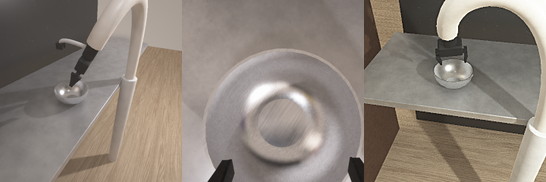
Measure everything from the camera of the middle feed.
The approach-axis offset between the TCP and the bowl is four inches.
